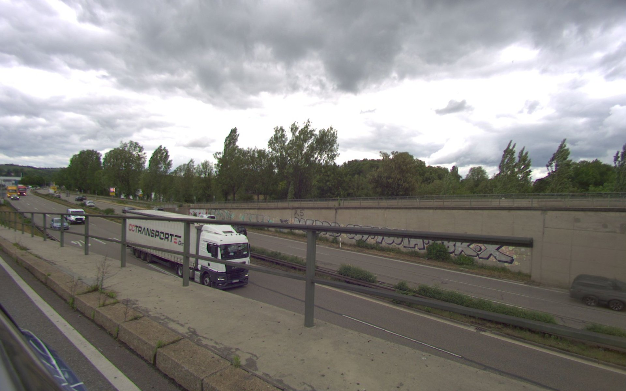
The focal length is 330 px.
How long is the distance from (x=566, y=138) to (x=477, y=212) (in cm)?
1605

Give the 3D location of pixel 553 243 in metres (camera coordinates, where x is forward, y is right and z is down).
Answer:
(26.96, 20.32, 3.95)

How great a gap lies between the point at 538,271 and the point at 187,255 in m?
28.5

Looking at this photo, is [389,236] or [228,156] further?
[228,156]

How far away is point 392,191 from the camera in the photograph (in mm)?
45858

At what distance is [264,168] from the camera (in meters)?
65.5

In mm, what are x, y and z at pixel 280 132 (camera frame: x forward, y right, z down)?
(67556, -5663, -12420)

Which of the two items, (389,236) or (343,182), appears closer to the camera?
(389,236)

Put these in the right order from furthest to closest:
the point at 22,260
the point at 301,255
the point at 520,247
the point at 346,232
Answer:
the point at 346,232 > the point at 301,255 > the point at 520,247 > the point at 22,260

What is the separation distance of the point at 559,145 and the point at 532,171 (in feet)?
21.9

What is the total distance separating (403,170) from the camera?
47.3 meters

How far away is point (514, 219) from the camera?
2879cm

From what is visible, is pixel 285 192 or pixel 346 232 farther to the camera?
pixel 285 192

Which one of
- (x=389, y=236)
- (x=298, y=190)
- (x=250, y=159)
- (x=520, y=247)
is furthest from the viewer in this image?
(x=298, y=190)

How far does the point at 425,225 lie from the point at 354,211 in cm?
900

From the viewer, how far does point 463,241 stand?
31596mm

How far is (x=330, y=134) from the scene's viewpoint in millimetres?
66604

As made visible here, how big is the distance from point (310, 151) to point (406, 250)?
3223 cm

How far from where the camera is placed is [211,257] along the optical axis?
2128cm

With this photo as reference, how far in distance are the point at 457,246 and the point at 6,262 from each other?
32723 millimetres

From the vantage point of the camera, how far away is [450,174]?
4360cm

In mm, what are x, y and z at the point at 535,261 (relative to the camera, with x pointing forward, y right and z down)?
(27713, 19378, 5519)

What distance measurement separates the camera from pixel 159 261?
2598cm
